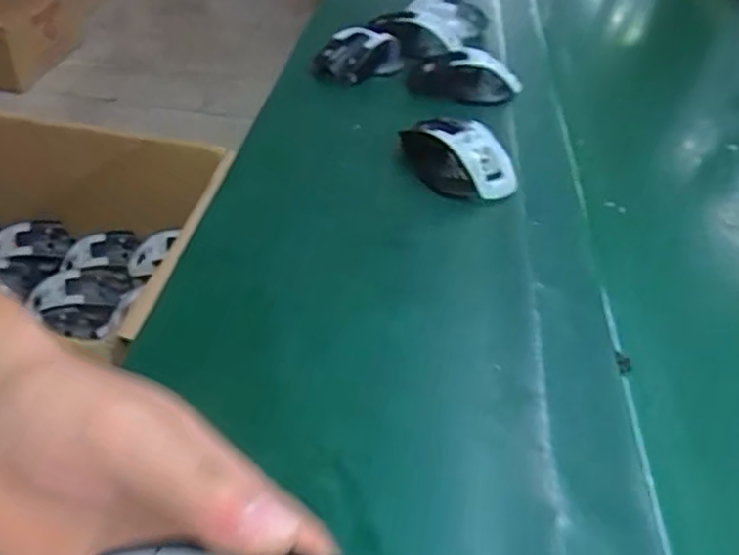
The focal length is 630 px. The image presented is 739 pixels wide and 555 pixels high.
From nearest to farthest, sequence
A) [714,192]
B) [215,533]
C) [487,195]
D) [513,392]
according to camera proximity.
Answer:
[215,533], [513,392], [487,195], [714,192]

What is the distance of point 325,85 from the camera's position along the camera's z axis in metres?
0.690

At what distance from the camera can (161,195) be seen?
0.806 m

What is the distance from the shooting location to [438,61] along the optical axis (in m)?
0.629

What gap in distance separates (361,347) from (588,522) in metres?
0.163

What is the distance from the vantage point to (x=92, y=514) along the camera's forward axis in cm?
20.9

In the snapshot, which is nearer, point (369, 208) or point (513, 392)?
point (513, 392)

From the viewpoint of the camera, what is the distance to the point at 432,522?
302mm

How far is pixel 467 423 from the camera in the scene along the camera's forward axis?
1.124 feet

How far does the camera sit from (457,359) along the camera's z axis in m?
0.380

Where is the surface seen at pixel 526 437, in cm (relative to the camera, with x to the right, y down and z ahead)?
(8.5, 8.7, 33.9)

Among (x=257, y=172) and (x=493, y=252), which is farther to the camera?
(x=257, y=172)

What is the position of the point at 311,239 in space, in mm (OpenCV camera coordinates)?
(-45, -29, 482)

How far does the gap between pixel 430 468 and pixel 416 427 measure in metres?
0.026

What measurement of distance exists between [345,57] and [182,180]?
257mm

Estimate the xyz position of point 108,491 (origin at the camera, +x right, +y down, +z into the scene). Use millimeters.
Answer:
(-83, 68, 199)

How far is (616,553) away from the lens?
29.6 cm

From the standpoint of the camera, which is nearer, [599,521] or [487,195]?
[599,521]

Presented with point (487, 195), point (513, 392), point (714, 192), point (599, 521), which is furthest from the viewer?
point (714, 192)

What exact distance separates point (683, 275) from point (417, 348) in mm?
1056

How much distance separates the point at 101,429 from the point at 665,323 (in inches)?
54.33

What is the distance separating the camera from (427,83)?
0.649 m

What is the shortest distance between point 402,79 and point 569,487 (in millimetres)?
475
